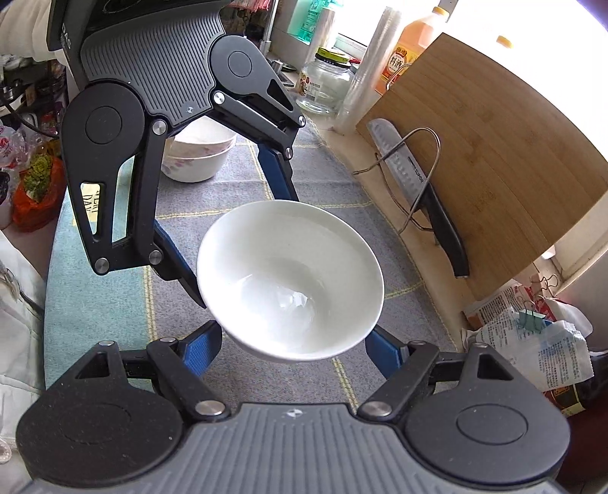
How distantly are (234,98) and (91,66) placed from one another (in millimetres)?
86

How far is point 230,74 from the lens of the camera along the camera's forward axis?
13.3cm

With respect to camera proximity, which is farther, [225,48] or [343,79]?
[343,79]

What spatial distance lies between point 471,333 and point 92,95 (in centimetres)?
42.9

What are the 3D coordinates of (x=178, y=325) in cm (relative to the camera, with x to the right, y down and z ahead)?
(-10.3, 5.7, 23.3)

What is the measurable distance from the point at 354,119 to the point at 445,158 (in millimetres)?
260

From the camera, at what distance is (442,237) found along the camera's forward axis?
1.037ft

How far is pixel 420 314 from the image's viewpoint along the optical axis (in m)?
0.317

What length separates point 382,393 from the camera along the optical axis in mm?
64

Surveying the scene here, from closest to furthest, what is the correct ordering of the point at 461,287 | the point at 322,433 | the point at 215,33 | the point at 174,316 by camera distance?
1. the point at 322,433
2. the point at 215,33
3. the point at 174,316
4. the point at 461,287

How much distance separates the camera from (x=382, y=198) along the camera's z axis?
43.7 cm

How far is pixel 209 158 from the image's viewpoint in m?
0.303

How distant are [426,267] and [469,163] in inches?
6.24

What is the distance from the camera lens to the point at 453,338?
0.311m

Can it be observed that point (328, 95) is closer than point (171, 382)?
No

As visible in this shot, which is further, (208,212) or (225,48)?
(208,212)

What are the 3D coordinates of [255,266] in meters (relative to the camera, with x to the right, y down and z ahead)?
(-0.024, 0.003, 0.175)

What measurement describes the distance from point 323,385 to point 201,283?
0.166m

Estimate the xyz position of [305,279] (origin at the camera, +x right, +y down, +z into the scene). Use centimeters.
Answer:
(0.7, 1.2, 18.1)

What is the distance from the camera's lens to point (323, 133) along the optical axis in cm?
53.0

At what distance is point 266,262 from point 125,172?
286mm

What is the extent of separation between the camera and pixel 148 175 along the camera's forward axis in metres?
0.116

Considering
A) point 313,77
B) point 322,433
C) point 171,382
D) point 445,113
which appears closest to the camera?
point 322,433
